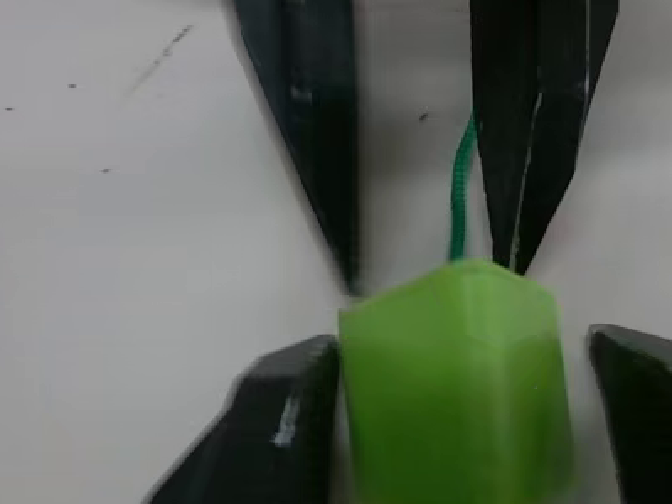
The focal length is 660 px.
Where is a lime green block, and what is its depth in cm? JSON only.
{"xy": [453, 359], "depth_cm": 8.0}
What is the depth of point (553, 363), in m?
0.09
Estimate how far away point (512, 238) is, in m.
0.10
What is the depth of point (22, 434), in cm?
9.4
